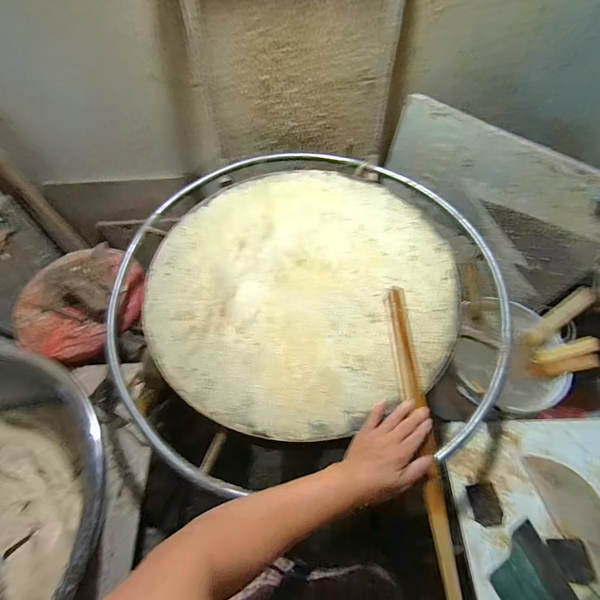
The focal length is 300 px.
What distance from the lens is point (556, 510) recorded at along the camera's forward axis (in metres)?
0.572

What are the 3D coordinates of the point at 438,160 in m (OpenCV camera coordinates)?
(0.383, -0.385, 0.830)

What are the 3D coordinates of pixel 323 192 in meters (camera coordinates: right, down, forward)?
(0.057, -0.263, 0.739)

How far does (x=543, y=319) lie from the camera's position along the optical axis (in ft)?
2.469

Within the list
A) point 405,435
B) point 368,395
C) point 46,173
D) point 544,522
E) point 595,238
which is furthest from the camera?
point 46,173

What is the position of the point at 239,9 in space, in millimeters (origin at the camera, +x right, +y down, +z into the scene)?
(-133, -641, 663)

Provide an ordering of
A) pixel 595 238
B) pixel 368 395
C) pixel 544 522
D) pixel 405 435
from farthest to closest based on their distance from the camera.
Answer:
pixel 595 238 → pixel 544 522 → pixel 368 395 → pixel 405 435

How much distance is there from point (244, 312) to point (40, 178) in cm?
91.1

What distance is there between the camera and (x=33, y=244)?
3.255ft

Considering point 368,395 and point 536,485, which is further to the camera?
point 536,485

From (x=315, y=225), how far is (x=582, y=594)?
824mm

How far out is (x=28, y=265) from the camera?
994 mm

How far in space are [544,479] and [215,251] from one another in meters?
0.815

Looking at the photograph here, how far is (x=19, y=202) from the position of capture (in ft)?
3.080

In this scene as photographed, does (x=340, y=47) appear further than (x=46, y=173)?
No

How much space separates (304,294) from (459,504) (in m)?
0.507

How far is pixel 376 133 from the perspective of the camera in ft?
2.725

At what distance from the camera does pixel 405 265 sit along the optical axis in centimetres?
63.4

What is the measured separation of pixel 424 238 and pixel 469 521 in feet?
1.856

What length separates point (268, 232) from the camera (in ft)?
2.222

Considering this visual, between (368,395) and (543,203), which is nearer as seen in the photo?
(368,395)

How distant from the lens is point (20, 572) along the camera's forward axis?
512 mm

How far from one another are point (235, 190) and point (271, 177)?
100 millimetres
